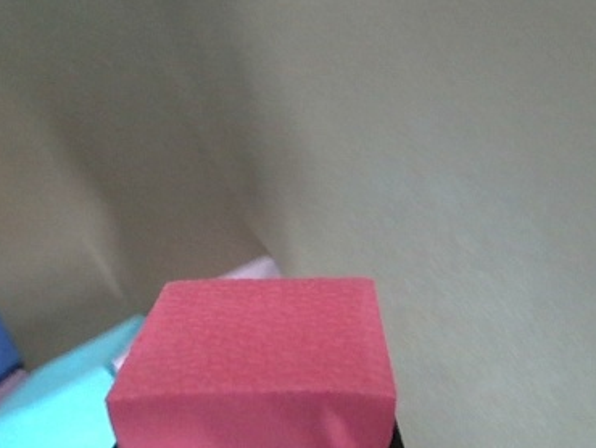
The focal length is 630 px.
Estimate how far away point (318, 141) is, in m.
0.275
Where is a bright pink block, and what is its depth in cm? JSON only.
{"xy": [253, 395], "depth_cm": 11.9}
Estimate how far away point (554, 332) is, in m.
0.288
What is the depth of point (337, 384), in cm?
12.1
